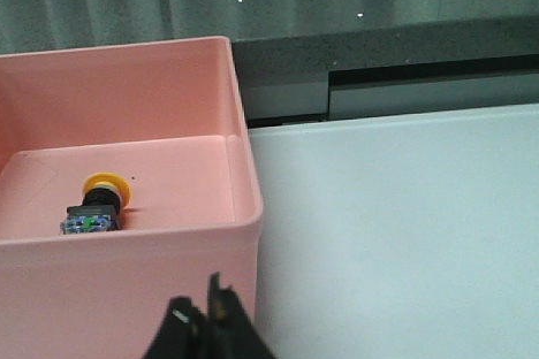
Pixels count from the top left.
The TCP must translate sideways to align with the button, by 8 cm left.
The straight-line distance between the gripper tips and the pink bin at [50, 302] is 19 cm.
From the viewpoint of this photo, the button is 41 cm away.
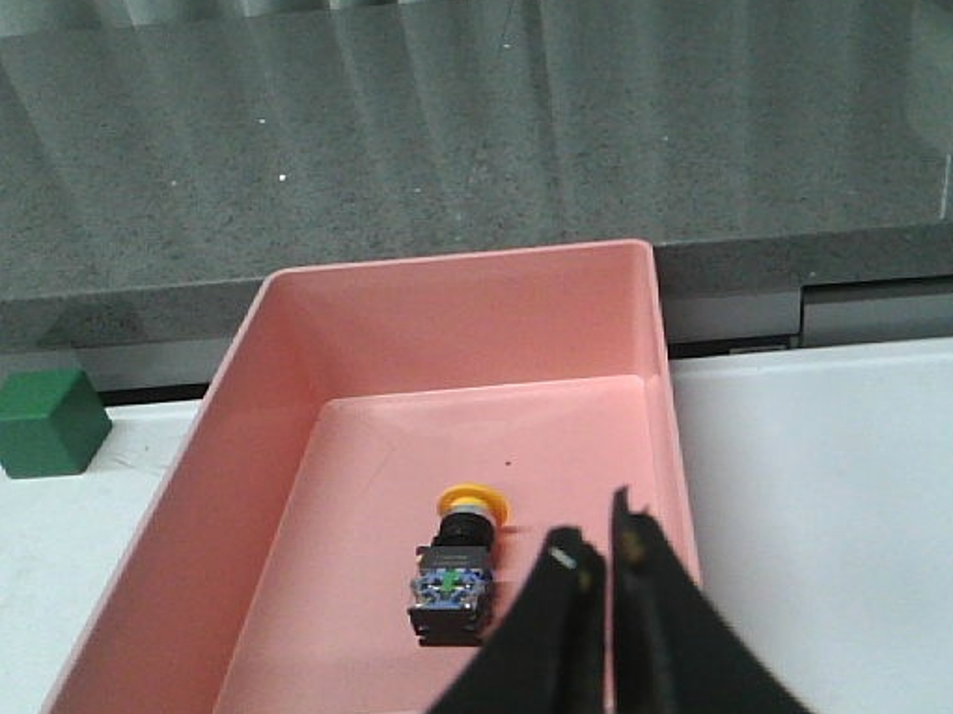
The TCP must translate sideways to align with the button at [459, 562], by 7 cm left.
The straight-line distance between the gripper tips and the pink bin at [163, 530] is 35 cm.
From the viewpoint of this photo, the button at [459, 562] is 45 cm away.
